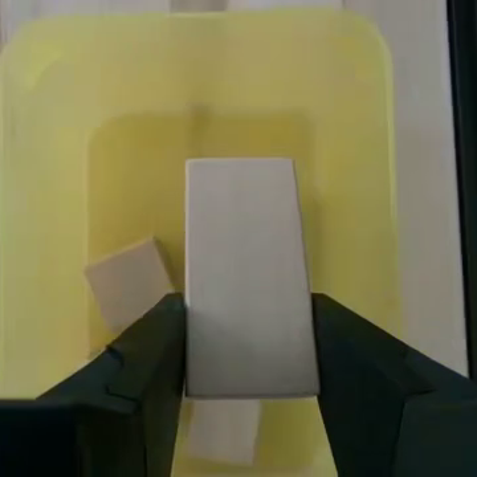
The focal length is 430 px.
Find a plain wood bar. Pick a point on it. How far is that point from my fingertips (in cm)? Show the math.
Where the fingertips would meet: pixel (249, 317), depth ≈ 11.0 cm
Plain wood bar: pixel (239, 252), depth ≈ 10.3 cm
Forward = object depth - fingertip depth = 10.3 - 11.0 = -0.7 cm
Right of the fingertips ≈ -0.3 cm
Down from the fingertips ≈ -1.7 cm
Straight-line distance = √(forward² + right² + down²) = √((-0.7)² + (-0.3)² + (-1.7)²) = 1.9 cm
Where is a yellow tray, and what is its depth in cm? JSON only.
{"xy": [48, 158], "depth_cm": 20.2}
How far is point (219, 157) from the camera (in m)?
0.201
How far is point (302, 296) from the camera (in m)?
0.098
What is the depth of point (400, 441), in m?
0.062
